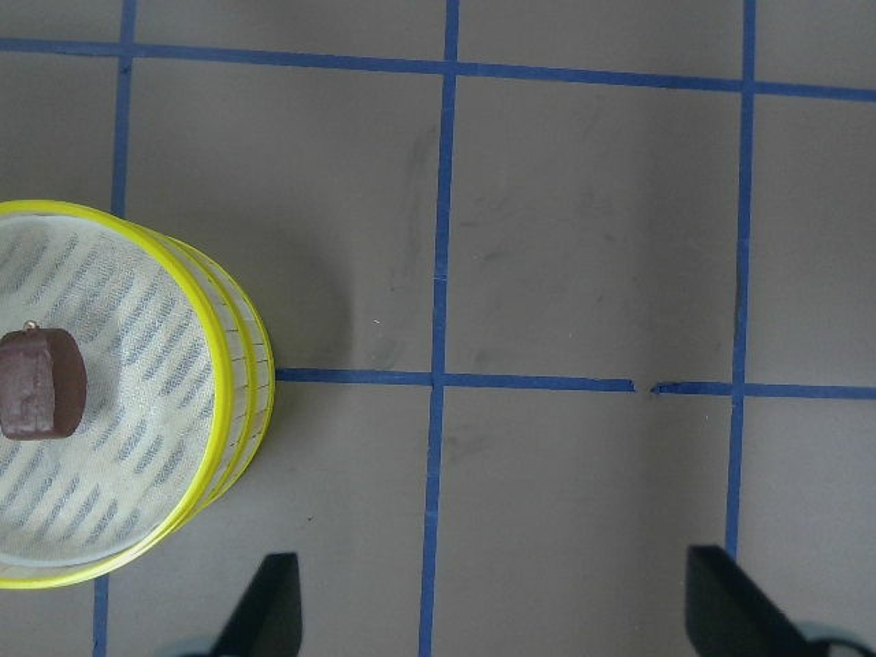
[request] In your own frame, how far and which ways do you need to move to touch the dark brown bun at pixel 39,383?
(A) left 233 millimetres, up 11 millimetres, forward 188 millimetres
(B) right 233 millimetres, up 11 millimetres, forward 188 millimetres
[reply] (A) left 233 millimetres, up 11 millimetres, forward 188 millimetres
